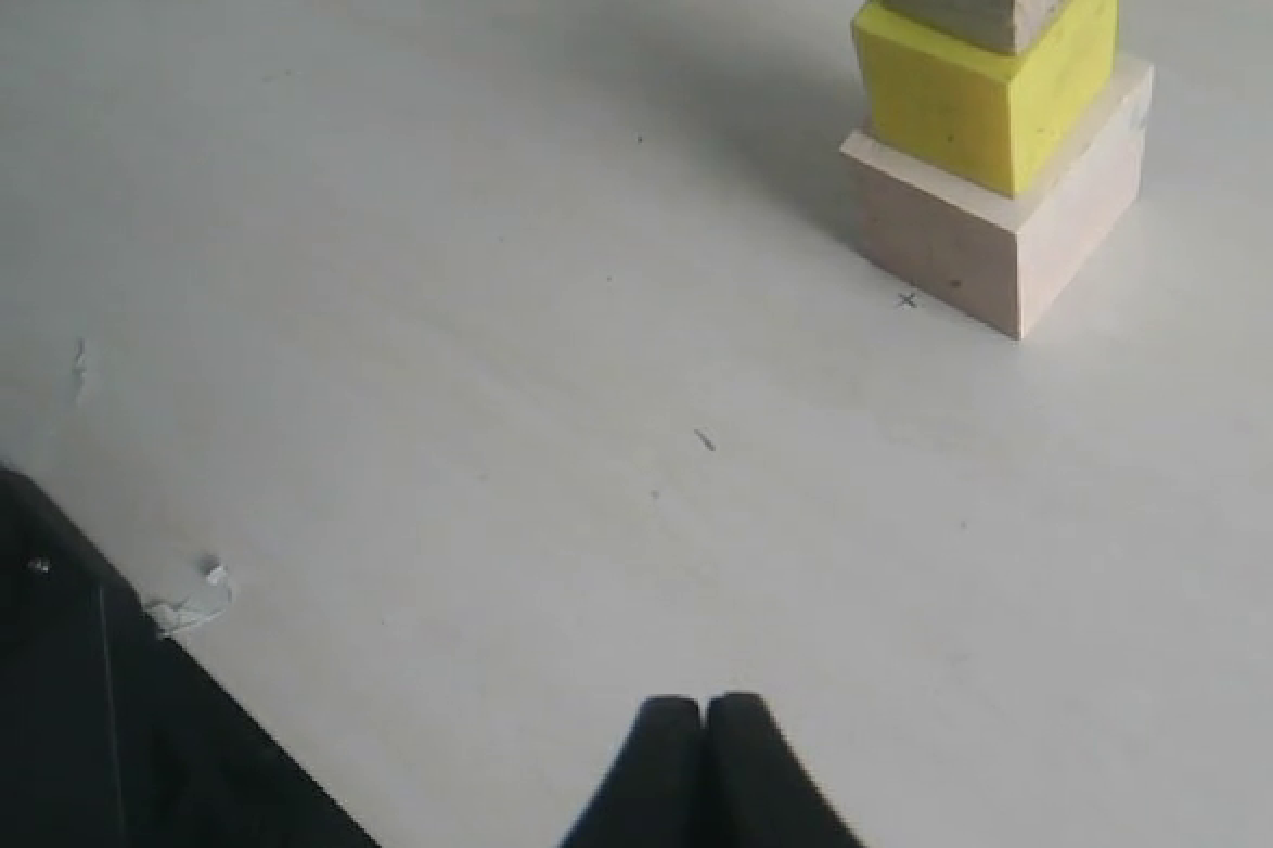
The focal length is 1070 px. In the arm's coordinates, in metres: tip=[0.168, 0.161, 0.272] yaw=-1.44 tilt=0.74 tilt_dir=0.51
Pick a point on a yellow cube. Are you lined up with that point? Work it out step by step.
Yellow cube: pixel (981, 113)
Going straight down, the gripper lands at: (937, 821)
Gap right in the image ≈ 0.036 m
Gap up in the image ≈ 0.217 m
Image right, in the arm's axes = (cos(yaw), sin(yaw)) = (cos(-1.44), sin(-1.44)) = (0.130, -0.991)
Image up, in the arm's axes = (-sin(yaw), cos(yaw)) = (0.991, 0.130)
Move = gap right × image right + gap up × image up = 0.036 × (0.130, -0.991) + 0.217 × (0.991, 0.130) = (0.220, -0.007) m
Target = tip + move = (0.168, 0.161) + (0.220, -0.007) = (0.388, 0.154) m
Length of the move = √(0.220² + (-0.007)²) = 0.220 m
Lined up (within 0.02 m)? 0.220 ≥ 0.02, so no
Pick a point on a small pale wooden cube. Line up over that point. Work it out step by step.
Small pale wooden cube: pixel (994, 254)
Going straight down, the gripper lands at: (937, 821)
Gap right in the image ≈ 0.037 m
Gap up in the image ≈ 0.201 m
Image right, in the arm's axes = (cos(yaw), sin(yaw)) = (cos(-1.44), sin(-1.44)) = (0.130, -0.991)
Image up, in the arm's axes = (-sin(yaw), cos(yaw)) = (0.991, 0.130)
Move = gap right × image right + gap up × image up = 0.037 × (0.130, -0.991) + 0.201 × (0.991, 0.130) = (0.204, -0.011) m
Target = tip + move = (0.168, 0.161) + (0.204, -0.011) = (0.372, 0.150) m
Length of the move = √(0.204² + (-0.011)²) = 0.204 m
Already lined up (within 0.02 m)? 0.204 ≥ 0.02, so no
